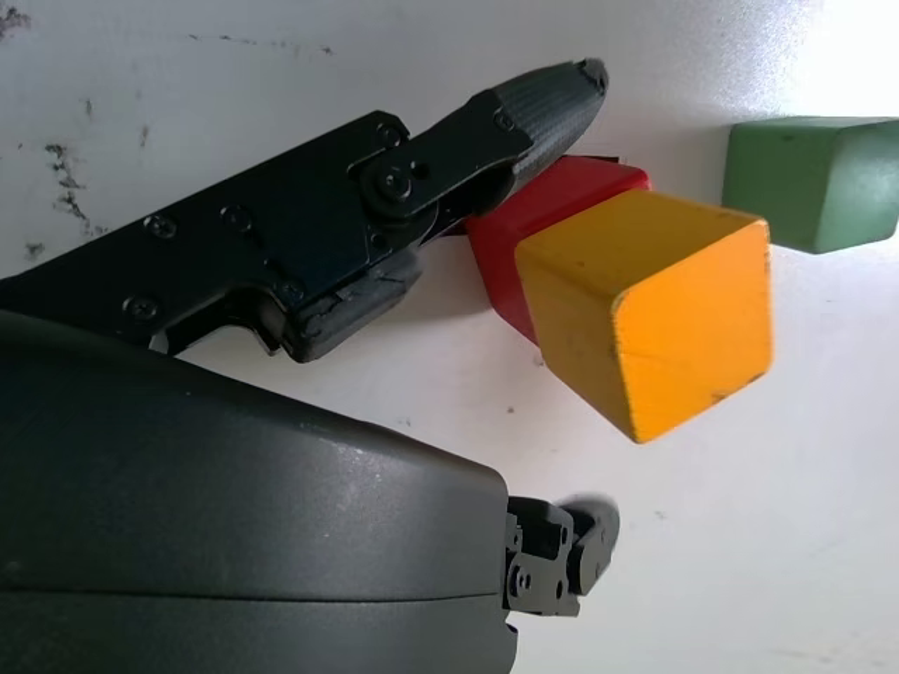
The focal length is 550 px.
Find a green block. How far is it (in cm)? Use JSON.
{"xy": [819, 176], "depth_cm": 19.3}
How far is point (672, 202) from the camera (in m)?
0.141
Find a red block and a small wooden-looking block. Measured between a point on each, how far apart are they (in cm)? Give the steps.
Red block: at (576, 183), depth ≈ 17.0 cm
Small wooden-looking block: at (648, 287), depth ≈ 11.4 cm
Difference across the image ≈ 3.7 cm
Depth difference = 17.0 − 11.4 = 5.6 cm
Straight-line distance = √(difference across the image² + depth difference²) = √(3.7² + 5.6²) = 6.7 cm
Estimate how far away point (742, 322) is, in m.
0.127
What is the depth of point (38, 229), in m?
0.154
